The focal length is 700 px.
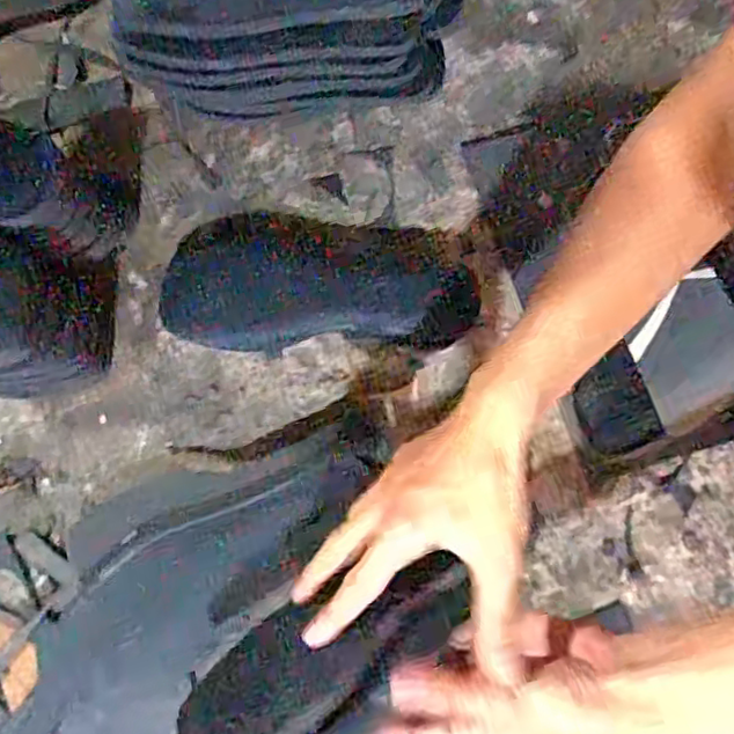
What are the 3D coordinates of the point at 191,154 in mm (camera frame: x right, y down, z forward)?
(-160, -193, 605)

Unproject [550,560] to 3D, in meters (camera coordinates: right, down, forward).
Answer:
(0.134, 0.140, 0.555)

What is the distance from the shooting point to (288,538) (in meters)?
0.547

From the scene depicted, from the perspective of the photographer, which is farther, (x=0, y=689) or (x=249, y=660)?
(x=0, y=689)

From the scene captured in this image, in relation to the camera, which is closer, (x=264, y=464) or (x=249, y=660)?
(x=249, y=660)

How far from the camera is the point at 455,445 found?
16.13 inches

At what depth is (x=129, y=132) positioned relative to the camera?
612 mm

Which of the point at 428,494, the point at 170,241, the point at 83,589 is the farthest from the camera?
the point at 170,241

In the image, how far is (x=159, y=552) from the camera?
53.7 centimetres

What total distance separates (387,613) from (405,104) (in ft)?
1.397

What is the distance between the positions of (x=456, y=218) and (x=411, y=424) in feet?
0.595

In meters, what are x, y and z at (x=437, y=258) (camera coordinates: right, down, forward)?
(0.057, -0.095, 0.596)

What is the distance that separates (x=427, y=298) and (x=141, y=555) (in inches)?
11.87

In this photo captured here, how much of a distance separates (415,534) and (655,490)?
0.238 meters

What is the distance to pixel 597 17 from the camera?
61.8 cm

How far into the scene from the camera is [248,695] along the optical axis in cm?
42.7

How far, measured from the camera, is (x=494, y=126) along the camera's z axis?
617 mm

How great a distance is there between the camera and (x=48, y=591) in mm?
538

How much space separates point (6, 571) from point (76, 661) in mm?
87

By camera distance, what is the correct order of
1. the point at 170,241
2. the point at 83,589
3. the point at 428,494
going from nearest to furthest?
the point at 428,494, the point at 83,589, the point at 170,241

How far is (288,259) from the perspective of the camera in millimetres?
595

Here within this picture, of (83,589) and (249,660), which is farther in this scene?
(83,589)

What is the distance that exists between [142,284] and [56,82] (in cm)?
22.1
